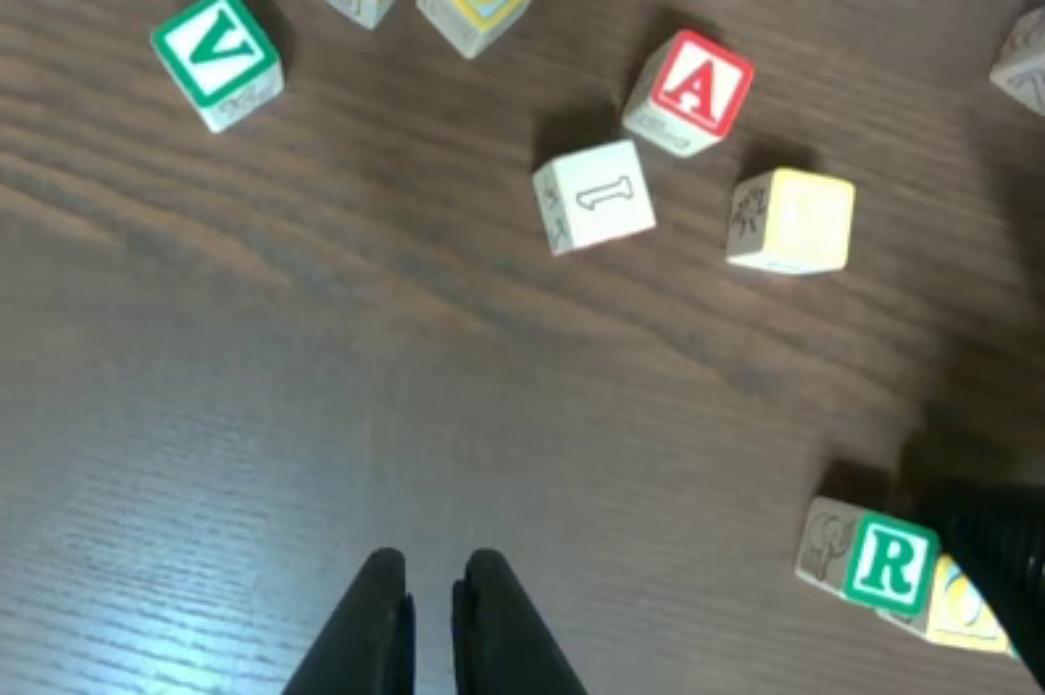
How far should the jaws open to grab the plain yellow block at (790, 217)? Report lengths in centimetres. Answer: 4.1 cm
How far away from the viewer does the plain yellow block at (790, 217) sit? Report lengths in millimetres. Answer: 287 mm
